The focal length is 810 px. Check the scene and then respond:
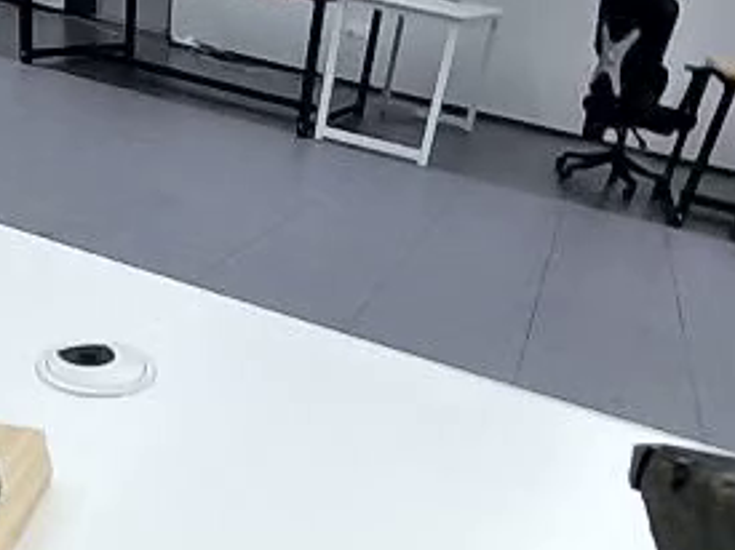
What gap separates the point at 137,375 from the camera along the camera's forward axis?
1.162ft

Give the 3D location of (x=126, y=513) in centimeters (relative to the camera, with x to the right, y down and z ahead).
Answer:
(-8.4, 8.3, 27.1)

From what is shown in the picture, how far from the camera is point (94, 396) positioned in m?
0.33

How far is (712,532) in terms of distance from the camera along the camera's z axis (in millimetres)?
83

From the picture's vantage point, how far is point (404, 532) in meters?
0.28

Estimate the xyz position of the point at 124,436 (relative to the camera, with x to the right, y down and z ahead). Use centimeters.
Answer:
(-9.6, 6.4, 31.1)

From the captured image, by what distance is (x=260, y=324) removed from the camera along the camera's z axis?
1.350ft

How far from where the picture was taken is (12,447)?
28.8 cm

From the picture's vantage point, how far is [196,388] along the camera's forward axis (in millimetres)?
350

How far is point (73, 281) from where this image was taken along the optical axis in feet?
1.40

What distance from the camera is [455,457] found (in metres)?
0.33
